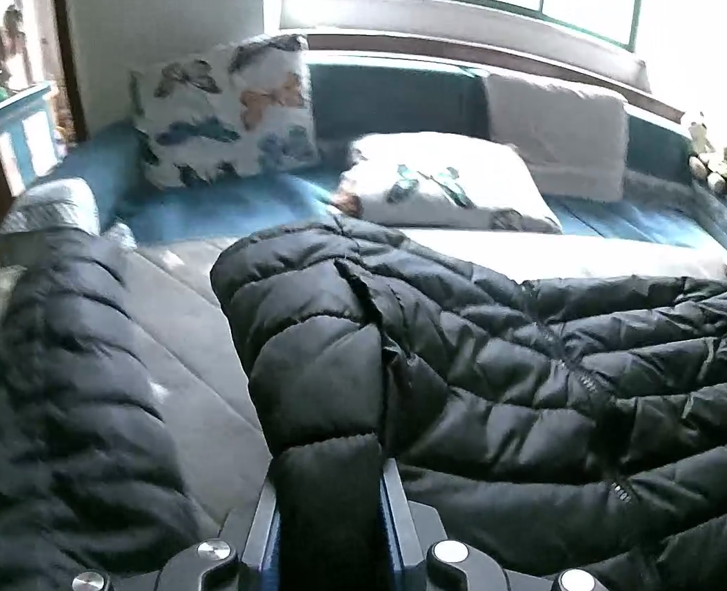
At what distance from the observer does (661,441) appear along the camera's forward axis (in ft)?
0.563

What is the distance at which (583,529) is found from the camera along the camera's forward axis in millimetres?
141

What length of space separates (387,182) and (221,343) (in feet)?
2.858

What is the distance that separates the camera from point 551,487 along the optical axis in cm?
15.7

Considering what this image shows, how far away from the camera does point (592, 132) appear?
1348mm

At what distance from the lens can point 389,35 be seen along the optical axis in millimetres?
1515

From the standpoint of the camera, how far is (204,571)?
62mm

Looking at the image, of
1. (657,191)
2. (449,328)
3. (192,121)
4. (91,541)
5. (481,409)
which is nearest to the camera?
(91,541)

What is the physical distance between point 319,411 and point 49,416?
13.9 centimetres

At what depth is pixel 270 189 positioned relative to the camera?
1.216 m

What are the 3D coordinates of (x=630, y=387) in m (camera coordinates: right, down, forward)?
(0.160, 0.048, 0.213)

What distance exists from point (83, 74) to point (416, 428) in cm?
178.5

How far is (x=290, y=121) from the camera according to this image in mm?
1288

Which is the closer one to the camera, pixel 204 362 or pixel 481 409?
pixel 481 409

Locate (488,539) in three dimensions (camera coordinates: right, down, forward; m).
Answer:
(0.049, 0.090, 0.137)

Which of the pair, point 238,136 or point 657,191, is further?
point 657,191

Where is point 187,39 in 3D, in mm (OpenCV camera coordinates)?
(-597, -946, 1234)

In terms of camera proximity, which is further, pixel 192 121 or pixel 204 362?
pixel 192 121

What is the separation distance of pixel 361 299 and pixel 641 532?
0.164 m

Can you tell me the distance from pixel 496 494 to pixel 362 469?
0.075 metres

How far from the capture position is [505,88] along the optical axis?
1327 millimetres

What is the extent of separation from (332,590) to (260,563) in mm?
52

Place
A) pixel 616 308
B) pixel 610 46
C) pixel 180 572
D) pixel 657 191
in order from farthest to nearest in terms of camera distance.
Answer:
pixel 610 46 > pixel 657 191 > pixel 616 308 > pixel 180 572
